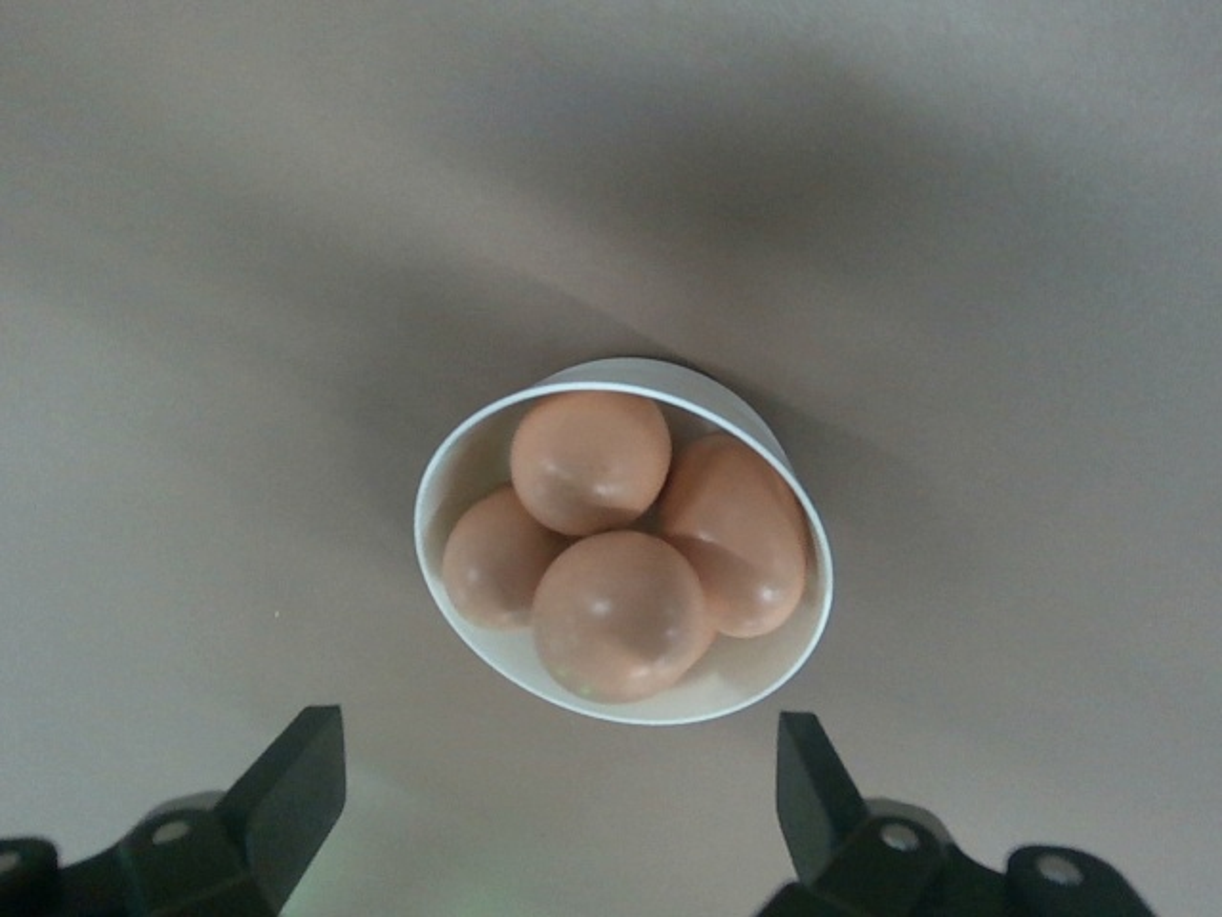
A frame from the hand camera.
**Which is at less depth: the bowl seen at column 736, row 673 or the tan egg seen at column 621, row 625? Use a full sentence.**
When the bowl seen at column 736, row 673 and the tan egg seen at column 621, row 625 are compared by distance to the camera, the closer is the tan egg.

